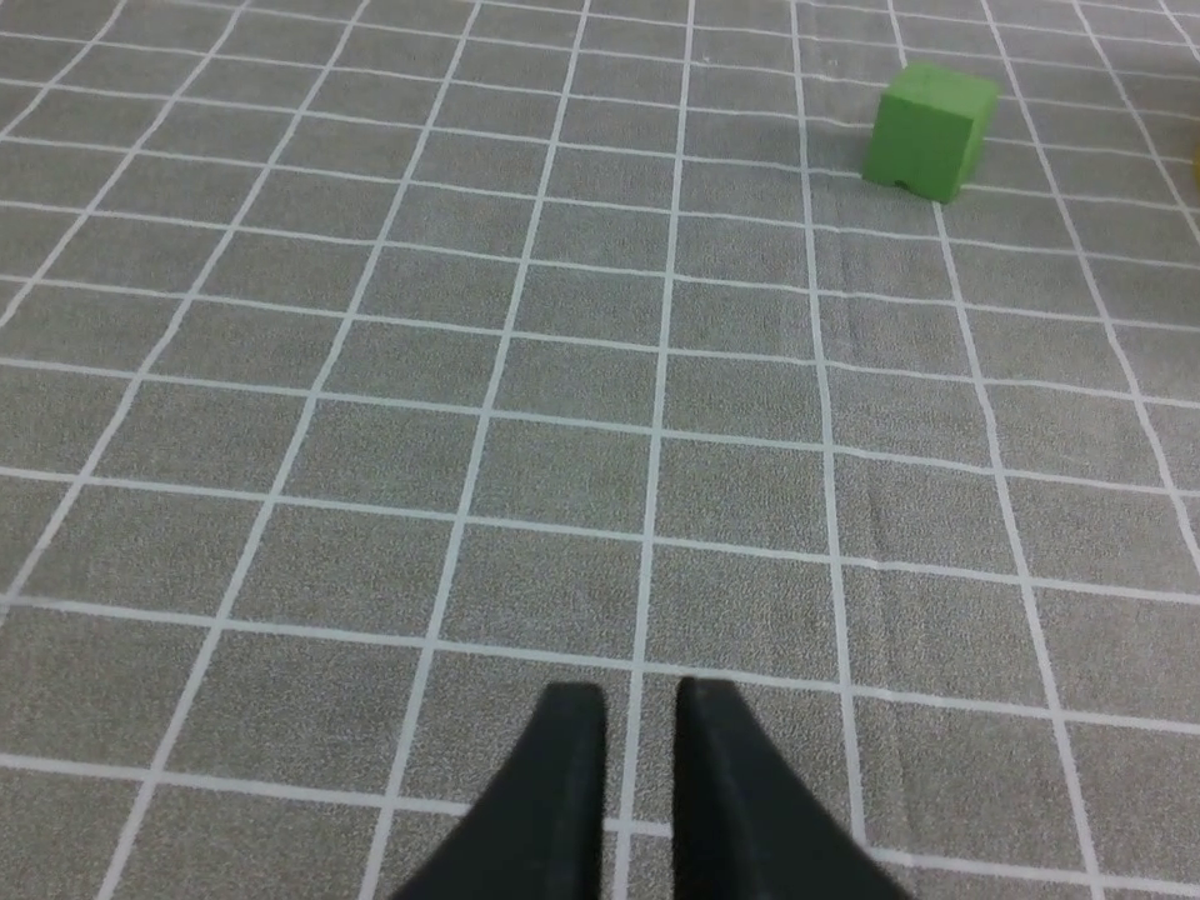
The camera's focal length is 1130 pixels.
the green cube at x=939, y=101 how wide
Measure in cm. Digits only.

3.7

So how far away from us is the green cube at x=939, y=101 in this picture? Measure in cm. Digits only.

38.9

